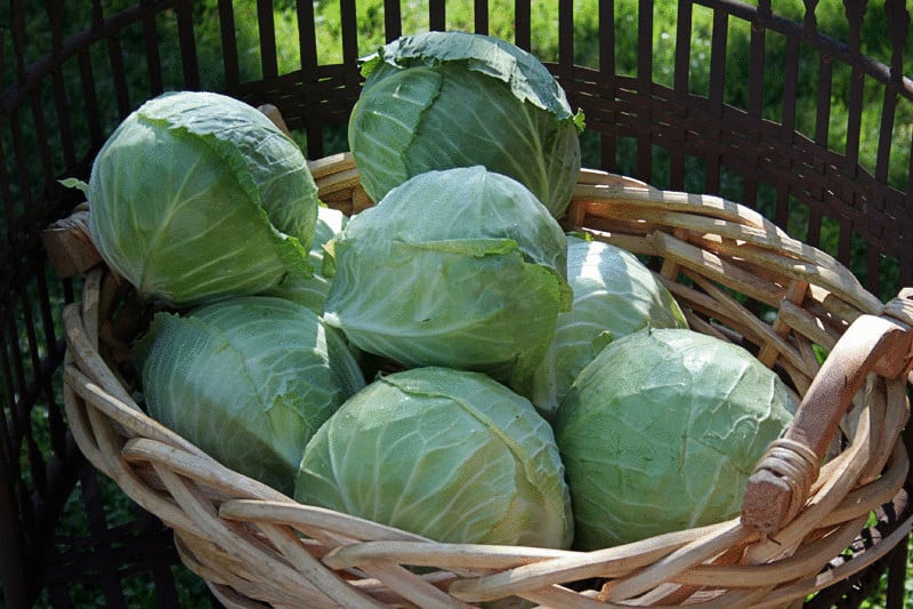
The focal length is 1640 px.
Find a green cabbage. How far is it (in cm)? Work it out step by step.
Pixel: (441, 462)
Endpoints: (313, 439), (566, 487)
Size in pixels = √((566 − 313)² + (487 − 439)²) = 258 px
Real size ≈ 15.5 cm
Distance = focal length × real size ÷ size in pixels = 1640 × 15.5 ÷ 258 = 98.5 cm
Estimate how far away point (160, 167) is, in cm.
110.1
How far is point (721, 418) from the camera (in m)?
1.00
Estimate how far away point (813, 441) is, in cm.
89.8
